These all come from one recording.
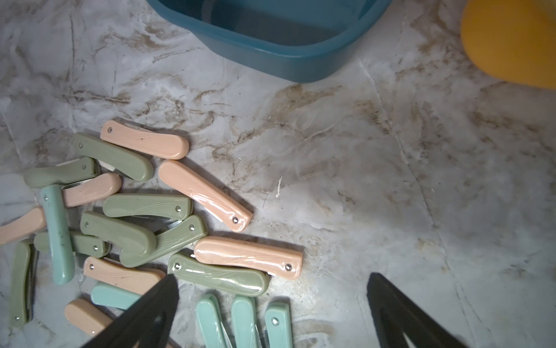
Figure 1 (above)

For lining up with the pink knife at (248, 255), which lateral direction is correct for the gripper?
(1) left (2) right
1

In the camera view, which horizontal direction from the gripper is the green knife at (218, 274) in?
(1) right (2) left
2

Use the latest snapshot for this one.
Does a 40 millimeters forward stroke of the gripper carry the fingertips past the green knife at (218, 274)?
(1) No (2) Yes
1

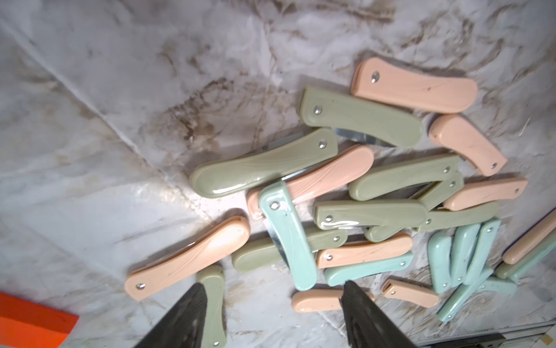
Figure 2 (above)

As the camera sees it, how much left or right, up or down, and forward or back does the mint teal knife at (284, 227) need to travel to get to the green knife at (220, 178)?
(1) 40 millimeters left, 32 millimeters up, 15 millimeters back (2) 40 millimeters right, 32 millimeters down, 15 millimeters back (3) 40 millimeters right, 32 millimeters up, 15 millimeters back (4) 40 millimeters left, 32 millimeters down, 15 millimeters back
1

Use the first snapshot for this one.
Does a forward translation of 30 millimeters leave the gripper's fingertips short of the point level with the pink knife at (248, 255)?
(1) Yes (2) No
1

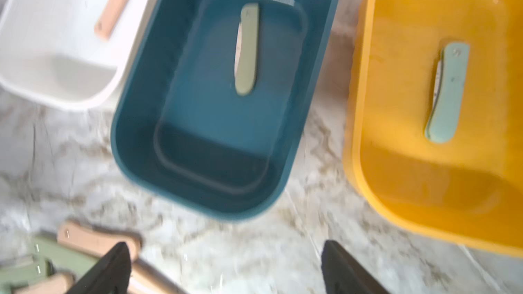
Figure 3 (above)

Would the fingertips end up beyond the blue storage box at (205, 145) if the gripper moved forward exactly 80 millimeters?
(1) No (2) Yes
1

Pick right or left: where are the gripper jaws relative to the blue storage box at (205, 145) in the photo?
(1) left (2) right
2

